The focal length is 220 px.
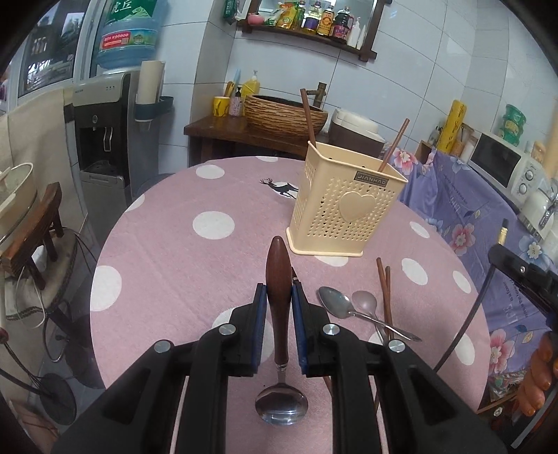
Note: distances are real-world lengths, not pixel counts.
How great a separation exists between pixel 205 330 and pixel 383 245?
1.155 feet

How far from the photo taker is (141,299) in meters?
0.202

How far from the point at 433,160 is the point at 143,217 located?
1.323 metres

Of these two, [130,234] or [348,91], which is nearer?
[130,234]

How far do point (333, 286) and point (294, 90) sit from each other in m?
1.129

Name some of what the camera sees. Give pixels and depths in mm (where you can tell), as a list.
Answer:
- basket (345, 206): 270 mm
- bench (36, 233)
- spoon (278, 297): 112 mm

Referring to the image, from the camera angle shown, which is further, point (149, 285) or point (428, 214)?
point (428, 214)

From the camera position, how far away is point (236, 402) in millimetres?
148

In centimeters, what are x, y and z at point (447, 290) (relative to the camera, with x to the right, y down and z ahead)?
(34.6, 11.6, 32.6)

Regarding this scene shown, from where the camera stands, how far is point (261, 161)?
565 mm

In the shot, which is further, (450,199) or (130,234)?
(450,199)

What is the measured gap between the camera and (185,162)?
2.955ft

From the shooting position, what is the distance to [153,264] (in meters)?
0.243

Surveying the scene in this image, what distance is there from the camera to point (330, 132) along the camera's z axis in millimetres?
775

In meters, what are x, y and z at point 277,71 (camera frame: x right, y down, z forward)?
(-0.012, -0.897, 0.927)

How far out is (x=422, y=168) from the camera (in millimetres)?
774

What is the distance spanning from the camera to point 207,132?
748 mm

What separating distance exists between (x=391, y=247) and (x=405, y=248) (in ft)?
0.137
